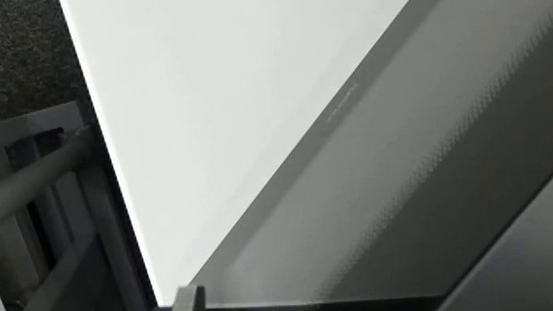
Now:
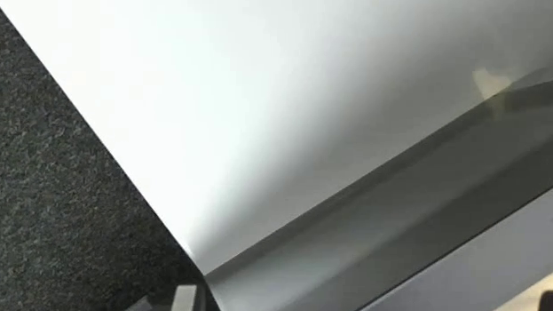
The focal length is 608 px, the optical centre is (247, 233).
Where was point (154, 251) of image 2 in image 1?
hidden
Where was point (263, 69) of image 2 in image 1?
out of view
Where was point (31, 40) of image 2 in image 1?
out of view
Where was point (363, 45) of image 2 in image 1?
out of view
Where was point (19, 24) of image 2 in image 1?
out of view
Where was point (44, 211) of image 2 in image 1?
out of view
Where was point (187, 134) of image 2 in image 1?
out of view
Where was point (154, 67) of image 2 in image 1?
out of view
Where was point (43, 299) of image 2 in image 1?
out of view
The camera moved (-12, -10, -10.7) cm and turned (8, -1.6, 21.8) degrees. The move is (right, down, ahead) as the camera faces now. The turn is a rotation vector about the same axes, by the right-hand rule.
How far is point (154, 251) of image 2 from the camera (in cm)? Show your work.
In image 1: hidden, so can't triangulate
Estimated depth ≈ 139.4 cm
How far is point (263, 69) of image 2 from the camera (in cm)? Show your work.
In image 1: out of view, so can't triangulate
Estimated depth ≈ 45.5 cm
